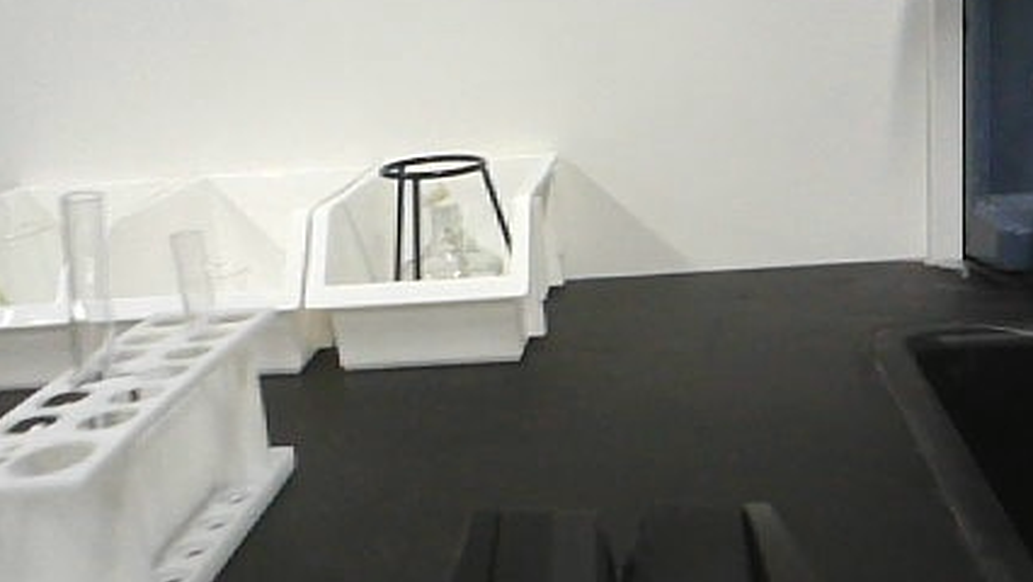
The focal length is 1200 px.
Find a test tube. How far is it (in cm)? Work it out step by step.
Pixel: (86, 238)
Edge pixels: (81, 191), (94, 380)
Span in pixels = √((94 − 81)² + (380 − 191)²) = 189 px
Real span ≈ 9.1 cm
Depth = focal length × real span ÷ span in pixels = 1200 × 9.1 ÷ 189 = 57.8 cm
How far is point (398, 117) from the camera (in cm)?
103.0
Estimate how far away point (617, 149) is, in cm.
102.9
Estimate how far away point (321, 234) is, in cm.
84.9
